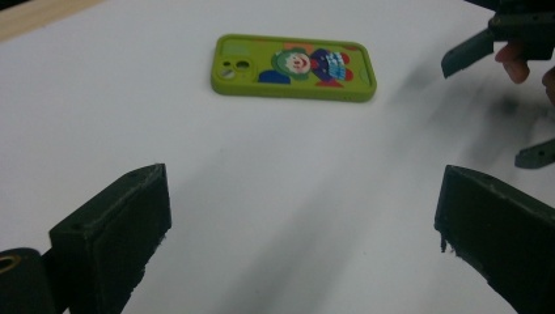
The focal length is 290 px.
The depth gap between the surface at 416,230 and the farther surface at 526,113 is 77 mm.
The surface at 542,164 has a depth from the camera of 174 mm.
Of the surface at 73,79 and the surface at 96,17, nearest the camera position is the surface at 73,79.
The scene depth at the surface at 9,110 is 227 mm.
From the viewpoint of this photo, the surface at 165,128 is 228 mm away.
